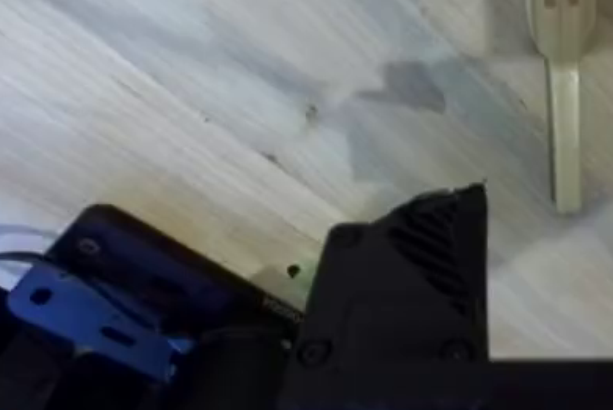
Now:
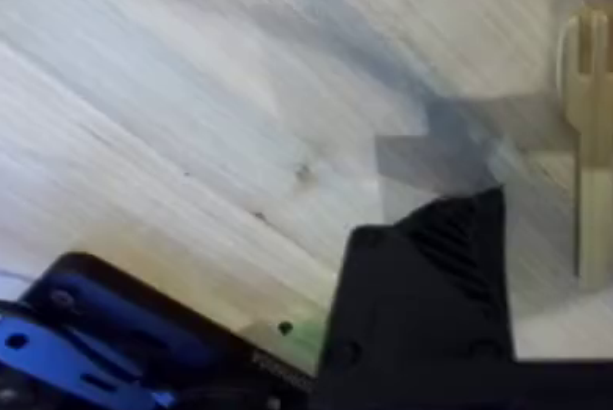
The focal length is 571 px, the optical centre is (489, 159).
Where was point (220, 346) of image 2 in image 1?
[234, 290]
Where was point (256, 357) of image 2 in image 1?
[266, 302]
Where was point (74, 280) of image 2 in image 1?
[101, 228]
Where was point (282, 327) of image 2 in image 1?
[291, 270]
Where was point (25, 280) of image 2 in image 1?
[49, 235]
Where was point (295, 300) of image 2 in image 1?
[302, 242]
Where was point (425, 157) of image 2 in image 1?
[418, 92]
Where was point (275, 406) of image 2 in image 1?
[286, 345]
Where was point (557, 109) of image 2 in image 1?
[529, 39]
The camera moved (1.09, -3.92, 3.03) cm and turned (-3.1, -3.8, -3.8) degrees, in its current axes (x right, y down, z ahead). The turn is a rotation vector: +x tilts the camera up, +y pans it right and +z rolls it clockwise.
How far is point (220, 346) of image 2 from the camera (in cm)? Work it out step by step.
Match in image 1: (234, 290)
Lens distortion: small
Corrected for the turn = (234, 290) rotated by (3.1, 3.8, 3.8) degrees = (274, 240)
Disparity in y = 240 - 346 = -106 px
Pixels from centre = 240 - 159 = 81 px
Depth = (focal length * move down - pixels from centre * move ahead) / disparity = (571 * (-3.92) - 81 * 3.03) / (-106) = (-2238.32 - 245.43) / (-106) = -2483.75 / (-106) = 23.4 cm
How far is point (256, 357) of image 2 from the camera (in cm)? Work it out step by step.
Match in image 1: (266, 302)
Lens distortion: small
Corrected for the turn = (266, 302) rotated by (3.1, 3.8, 3.8) degrees = (303, 253)
Disparity in y = 253 - 357 = -104 px
Pixels from centre = 253 - 159 = 94 px
Depth = (focal length * move down - pixels from centre * move ahead) / disparity = (571 * (-3.92) - 94 * 3.03) / (-104) = (-2238.32 - 284.82) / (-104) = -2523.14 / (-104) = 24.3 cm
